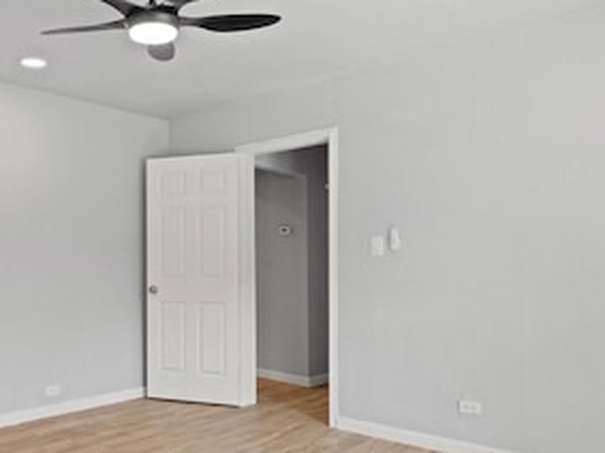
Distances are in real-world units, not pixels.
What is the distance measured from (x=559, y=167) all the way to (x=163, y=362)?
3425mm

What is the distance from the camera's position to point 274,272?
6779 mm

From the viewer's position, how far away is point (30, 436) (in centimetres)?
391

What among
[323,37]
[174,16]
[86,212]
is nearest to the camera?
[174,16]

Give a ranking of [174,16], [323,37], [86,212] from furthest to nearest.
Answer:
[86,212], [323,37], [174,16]

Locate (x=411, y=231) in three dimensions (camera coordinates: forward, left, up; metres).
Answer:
(4.37, -0.71, -0.05)

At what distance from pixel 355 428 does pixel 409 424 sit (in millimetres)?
412

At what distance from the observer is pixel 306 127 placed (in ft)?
16.1

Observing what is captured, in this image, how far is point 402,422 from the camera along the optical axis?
14.1ft

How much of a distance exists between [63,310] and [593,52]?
4.03 meters

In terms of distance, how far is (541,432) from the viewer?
3799mm

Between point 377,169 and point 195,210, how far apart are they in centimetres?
167

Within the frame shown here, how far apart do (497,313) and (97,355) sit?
3177 millimetres

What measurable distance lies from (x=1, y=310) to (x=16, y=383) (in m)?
0.59

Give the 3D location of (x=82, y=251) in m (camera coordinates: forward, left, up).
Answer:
(4.89, 1.91, -0.21)

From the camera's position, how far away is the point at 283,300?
664cm

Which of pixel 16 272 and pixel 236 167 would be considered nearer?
pixel 16 272

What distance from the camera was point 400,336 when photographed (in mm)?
4363

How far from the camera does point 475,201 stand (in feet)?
13.6

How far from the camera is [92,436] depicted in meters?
3.97

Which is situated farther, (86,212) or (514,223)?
(86,212)

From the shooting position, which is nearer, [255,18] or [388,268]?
[255,18]

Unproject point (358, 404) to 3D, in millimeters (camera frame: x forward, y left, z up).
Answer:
(4487, -385, -1336)
